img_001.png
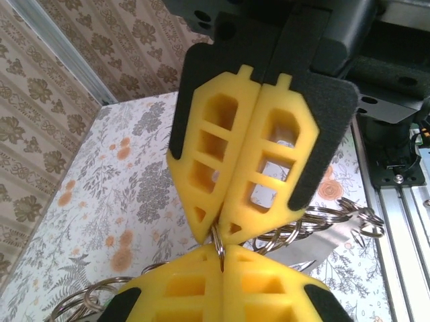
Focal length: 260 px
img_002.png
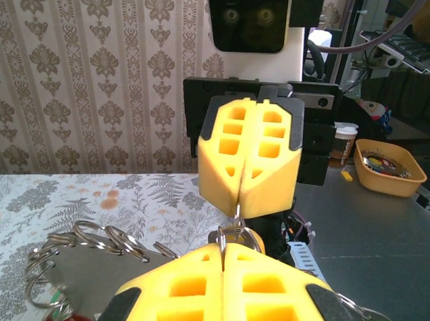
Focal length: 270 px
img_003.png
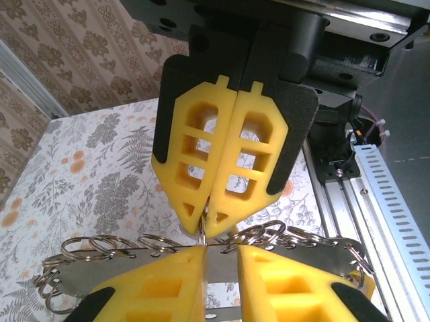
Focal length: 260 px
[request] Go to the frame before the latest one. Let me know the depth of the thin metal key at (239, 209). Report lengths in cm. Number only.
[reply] 11.3
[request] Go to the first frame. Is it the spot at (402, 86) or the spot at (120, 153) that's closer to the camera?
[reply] spot at (402, 86)
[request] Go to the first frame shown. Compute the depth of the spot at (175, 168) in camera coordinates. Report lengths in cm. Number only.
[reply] 9.3
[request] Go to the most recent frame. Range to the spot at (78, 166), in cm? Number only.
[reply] 64.7
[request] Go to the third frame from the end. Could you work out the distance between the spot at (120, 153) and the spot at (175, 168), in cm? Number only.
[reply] 63.3
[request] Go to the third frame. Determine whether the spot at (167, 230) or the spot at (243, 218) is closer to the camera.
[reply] spot at (243, 218)
